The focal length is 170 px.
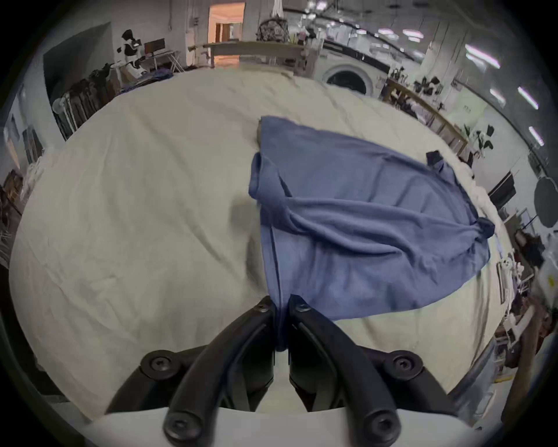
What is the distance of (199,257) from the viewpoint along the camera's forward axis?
0.141 m

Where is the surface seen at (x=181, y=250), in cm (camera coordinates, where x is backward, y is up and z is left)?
(-14.0, -2.5, 9.3)

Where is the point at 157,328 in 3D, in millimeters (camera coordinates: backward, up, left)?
(-100, -93, 108)

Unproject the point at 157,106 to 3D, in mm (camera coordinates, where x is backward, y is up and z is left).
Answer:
(-270, 293, 305)

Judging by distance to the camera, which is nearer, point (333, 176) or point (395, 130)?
point (333, 176)

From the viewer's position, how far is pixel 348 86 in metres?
0.971

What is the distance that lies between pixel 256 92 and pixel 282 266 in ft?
1.489

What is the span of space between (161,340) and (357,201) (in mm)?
257

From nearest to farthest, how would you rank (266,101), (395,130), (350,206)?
(350,206) → (266,101) → (395,130)

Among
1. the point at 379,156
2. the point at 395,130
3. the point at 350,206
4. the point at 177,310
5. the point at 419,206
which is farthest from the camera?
the point at 395,130

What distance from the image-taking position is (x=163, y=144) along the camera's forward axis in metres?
0.203

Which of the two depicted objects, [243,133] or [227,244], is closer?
[227,244]

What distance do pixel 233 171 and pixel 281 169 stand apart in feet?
0.202

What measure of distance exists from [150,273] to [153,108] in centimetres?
41.7

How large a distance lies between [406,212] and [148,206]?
346mm

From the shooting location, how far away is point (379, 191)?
0.725 ft

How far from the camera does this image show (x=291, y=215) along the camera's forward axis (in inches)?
6.69

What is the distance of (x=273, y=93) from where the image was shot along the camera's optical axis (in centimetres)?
36.6

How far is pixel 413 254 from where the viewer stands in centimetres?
17.9

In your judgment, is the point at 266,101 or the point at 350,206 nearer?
the point at 350,206

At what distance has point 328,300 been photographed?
0.146 metres

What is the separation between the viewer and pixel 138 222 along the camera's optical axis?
5.55 inches

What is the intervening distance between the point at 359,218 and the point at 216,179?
0.593ft
